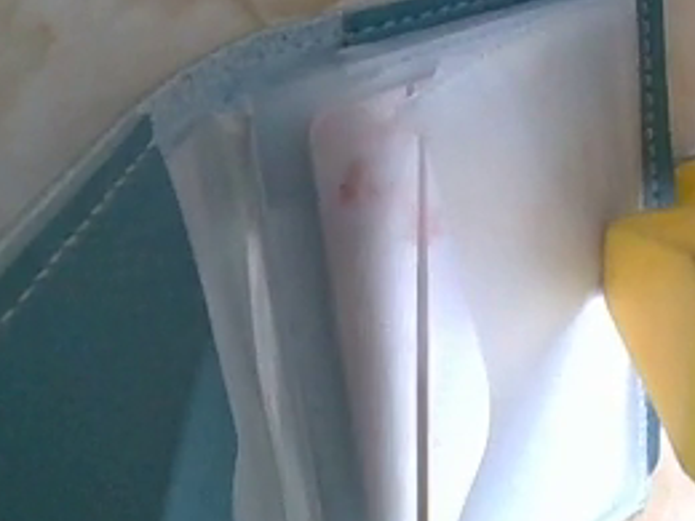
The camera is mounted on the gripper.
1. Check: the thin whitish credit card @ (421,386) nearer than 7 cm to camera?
No
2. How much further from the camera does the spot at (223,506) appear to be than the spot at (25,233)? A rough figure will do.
2 cm
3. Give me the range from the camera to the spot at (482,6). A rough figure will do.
14 cm
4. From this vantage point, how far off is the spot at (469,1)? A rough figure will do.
14 cm
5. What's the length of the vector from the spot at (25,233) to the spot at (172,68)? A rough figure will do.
3 cm
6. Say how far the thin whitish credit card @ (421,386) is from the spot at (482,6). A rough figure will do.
5 cm
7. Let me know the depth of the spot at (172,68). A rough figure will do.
13 cm
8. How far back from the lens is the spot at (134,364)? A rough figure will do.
13 cm
